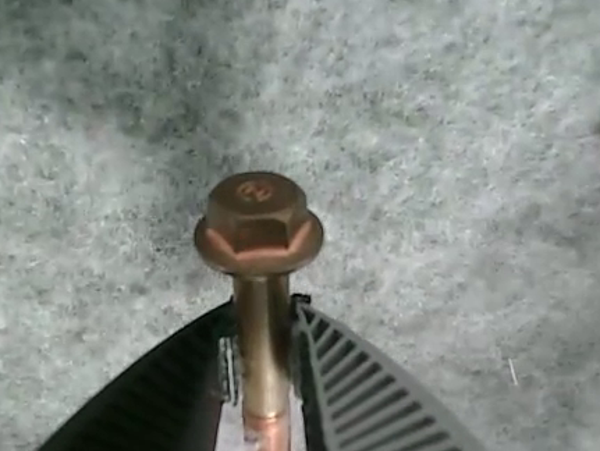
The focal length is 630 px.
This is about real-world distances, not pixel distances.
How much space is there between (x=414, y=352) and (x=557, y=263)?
0.143 ft

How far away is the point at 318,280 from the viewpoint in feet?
0.519

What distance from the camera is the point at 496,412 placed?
18.2 centimetres

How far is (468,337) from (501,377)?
0.018 meters

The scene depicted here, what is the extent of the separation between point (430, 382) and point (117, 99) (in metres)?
0.112

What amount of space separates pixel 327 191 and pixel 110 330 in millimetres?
73

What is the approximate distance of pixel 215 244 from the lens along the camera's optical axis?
0.110m

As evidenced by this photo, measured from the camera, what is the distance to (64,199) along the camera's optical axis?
14.9 centimetres

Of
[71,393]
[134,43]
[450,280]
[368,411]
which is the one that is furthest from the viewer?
[71,393]

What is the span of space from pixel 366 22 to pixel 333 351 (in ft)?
0.212

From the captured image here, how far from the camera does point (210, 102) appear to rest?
0.135m

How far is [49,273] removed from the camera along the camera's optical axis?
160mm

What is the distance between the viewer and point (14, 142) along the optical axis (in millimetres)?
141

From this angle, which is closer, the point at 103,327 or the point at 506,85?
the point at 506,85

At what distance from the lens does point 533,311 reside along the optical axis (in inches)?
6.37

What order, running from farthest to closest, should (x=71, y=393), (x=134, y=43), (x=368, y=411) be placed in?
1. (x=71, y=393)
2. (x=134, y=43)
3. (x=368, y=411)

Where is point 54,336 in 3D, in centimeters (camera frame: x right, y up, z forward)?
(-6.7, -3.0, 17.1)

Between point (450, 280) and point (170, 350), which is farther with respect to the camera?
point (450, 280)

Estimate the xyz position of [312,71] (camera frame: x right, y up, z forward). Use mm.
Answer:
(3, 32, 131)

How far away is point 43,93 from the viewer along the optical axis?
13.5cm

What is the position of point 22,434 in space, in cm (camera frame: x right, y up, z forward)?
(-8.6, -6.5, 19.2)

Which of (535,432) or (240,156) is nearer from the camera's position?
(240,156)
